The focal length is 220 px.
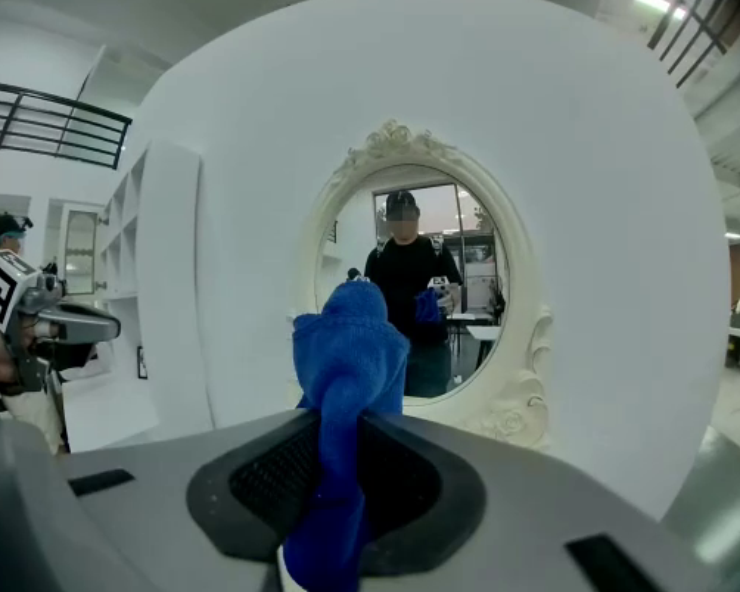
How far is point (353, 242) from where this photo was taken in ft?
1.902

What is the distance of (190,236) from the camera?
2.547 feet

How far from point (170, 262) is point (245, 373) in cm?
55.4

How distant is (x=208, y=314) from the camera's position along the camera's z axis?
781mm

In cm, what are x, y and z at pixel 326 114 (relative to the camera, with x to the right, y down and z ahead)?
(-11.4, -55.7, 56.5)

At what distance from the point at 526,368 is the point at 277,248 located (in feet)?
2.346

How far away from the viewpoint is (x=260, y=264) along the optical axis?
0.670m

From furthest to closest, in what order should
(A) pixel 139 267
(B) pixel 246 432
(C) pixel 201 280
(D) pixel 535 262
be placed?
1. (C) pixel 201 280
2. (A) pixel 139 267
3. (D) pixel 535 262
4. (B) pixel 246 432

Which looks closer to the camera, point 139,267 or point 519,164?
point 519,164

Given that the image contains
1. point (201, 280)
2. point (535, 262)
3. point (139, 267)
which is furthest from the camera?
point (201, 280)

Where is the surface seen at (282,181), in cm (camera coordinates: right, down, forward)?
(-26.8, -36.6, 62.7)

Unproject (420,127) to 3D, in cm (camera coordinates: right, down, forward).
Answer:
(12.4, -37.8, 43.8)

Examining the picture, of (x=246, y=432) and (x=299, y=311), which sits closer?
(x=246, y=432)

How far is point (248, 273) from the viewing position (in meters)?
0.691

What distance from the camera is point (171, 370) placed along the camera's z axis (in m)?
0.655

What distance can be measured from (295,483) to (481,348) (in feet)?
1.672

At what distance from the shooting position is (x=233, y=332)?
73.2 centimetres

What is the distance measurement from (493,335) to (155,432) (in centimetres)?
118.3

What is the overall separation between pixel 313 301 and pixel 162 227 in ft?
2.437

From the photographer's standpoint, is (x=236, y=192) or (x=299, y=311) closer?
(x=299, y=311)

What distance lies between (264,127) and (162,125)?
1.223 m

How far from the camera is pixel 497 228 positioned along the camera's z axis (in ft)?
1.467

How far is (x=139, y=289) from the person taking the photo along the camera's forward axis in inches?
22.17
